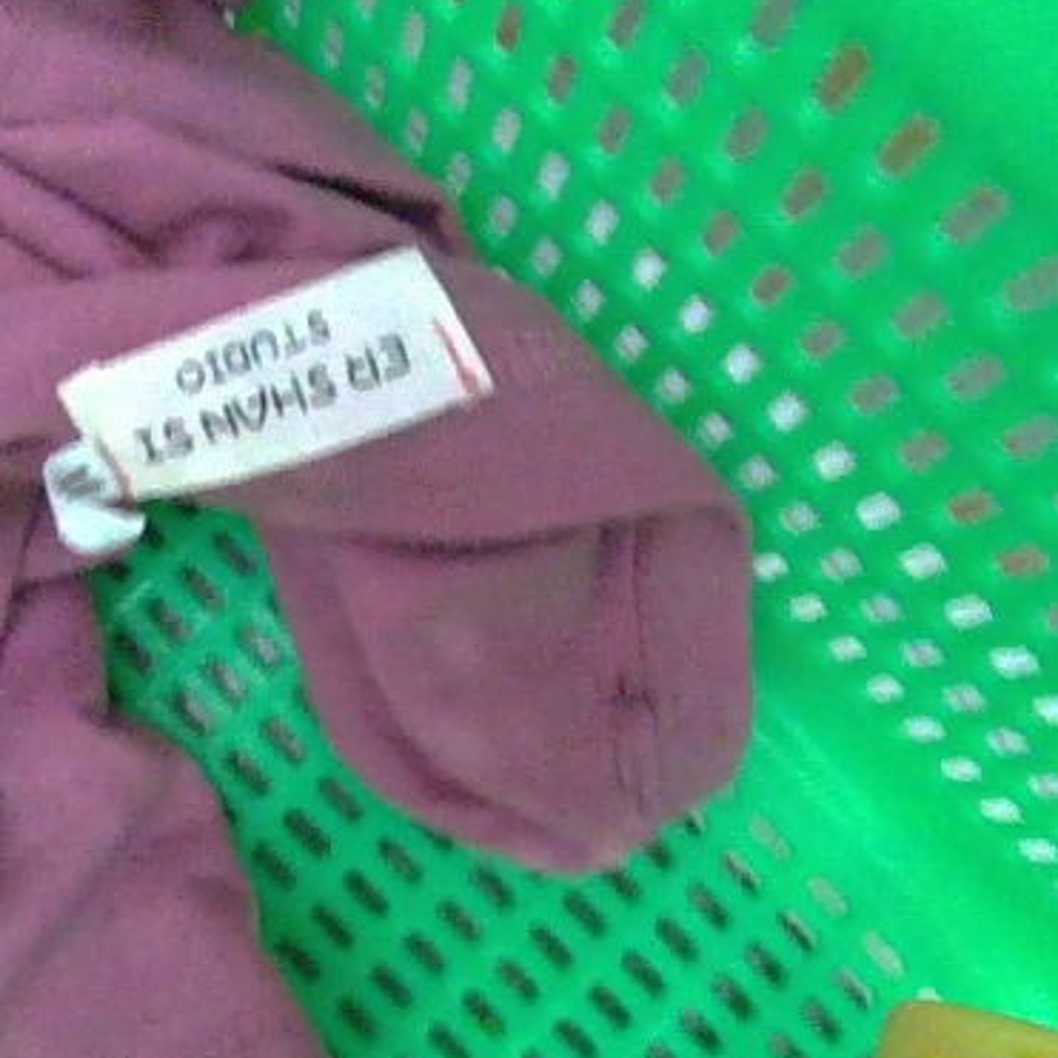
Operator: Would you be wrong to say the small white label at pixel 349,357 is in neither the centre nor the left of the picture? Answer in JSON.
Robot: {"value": "yes"}
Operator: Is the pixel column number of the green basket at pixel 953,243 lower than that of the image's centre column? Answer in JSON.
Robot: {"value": "no"}
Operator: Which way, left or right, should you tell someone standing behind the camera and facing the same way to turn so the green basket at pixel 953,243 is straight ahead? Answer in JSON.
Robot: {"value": "right"}
